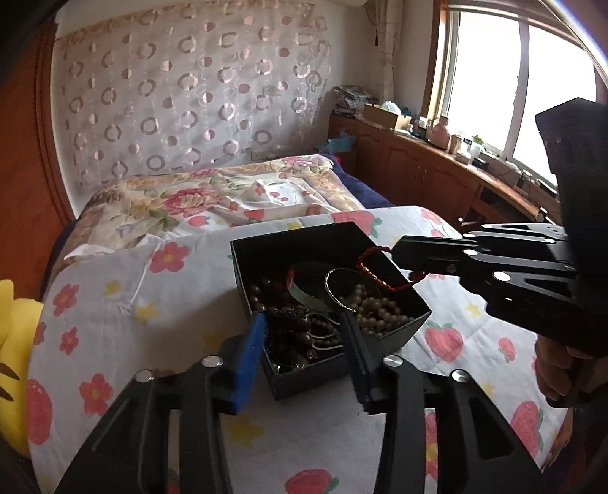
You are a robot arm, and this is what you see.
Please report the distance between the lens and the beads at (376, 308).

19.1 cm

Please tell me the depth of the surface at (301, 71) as seen from the camera.

148.7 cm

Please determine how far apart the beads at (376, 308) and the surface at (114, 323) are.

25.7 cm

Camera-to-flower-print sheet at (125, 289) range?

20.9 cm

